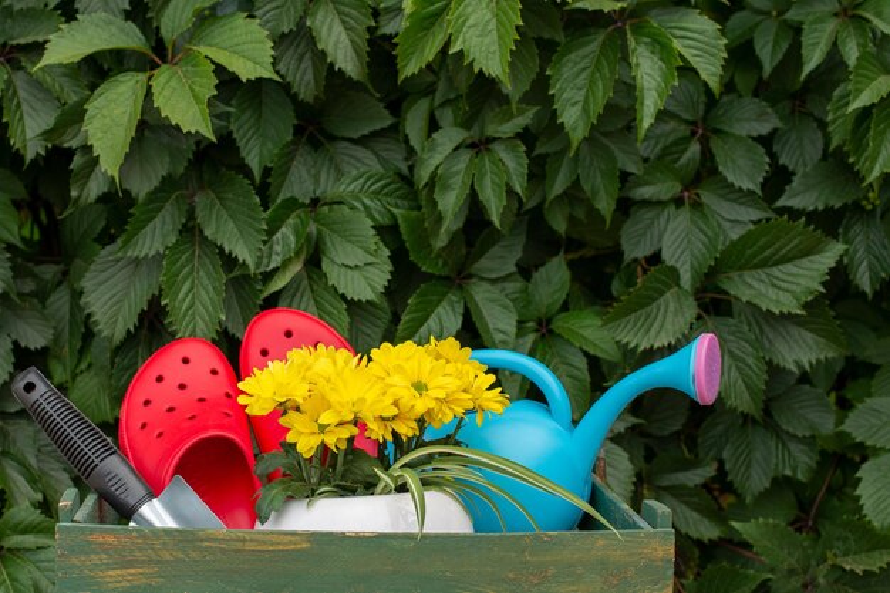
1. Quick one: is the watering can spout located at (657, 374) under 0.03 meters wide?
no
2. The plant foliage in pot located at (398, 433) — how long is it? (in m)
0.30 meters
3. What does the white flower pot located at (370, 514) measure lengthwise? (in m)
0.17 meters
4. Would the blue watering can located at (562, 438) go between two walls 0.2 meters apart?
yes
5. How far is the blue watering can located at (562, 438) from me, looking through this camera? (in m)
1.52 meters
